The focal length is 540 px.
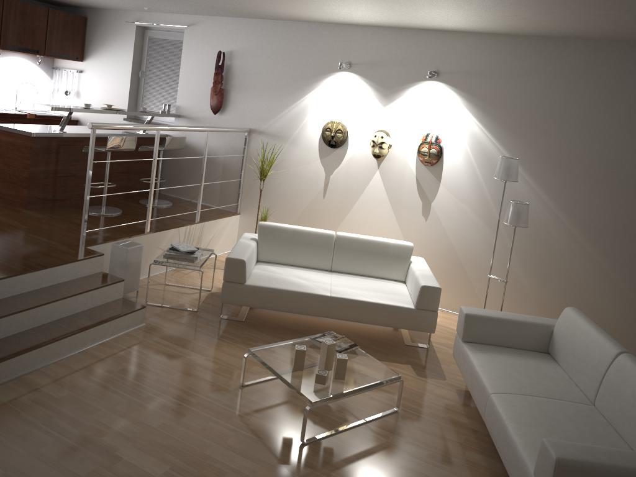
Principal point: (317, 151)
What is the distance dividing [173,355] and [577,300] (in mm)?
3583

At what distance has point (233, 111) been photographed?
665 centimetres

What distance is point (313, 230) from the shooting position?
5.07 meters

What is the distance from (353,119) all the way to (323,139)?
0.41 m

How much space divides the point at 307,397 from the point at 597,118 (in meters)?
3.56

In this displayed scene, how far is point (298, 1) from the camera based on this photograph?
16.3 feet

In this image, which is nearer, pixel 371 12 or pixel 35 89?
pixel 371 12

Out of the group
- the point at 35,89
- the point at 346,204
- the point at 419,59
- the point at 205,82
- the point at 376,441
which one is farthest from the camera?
the point at 35,89

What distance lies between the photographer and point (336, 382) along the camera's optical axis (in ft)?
10.8

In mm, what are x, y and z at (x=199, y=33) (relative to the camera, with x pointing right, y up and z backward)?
(-1500, 1492, -6861)

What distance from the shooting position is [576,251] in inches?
196

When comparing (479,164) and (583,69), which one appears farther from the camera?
(479,164)

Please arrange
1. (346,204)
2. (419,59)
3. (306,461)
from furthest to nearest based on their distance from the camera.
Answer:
(346,204), (419,59), (306,461)

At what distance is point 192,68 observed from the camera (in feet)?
22.7

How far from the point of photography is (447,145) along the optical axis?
18.0 ft

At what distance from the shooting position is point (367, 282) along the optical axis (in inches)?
189

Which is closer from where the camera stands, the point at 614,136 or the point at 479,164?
the point at 614,136

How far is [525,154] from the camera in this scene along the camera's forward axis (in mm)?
5156

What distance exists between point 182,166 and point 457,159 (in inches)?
138

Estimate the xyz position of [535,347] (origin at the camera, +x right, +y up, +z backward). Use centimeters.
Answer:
(153, -138, -383)

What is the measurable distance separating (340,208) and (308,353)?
2519 mm

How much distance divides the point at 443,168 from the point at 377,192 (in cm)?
76

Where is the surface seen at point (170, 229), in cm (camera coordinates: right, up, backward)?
(-150, -79, -554)
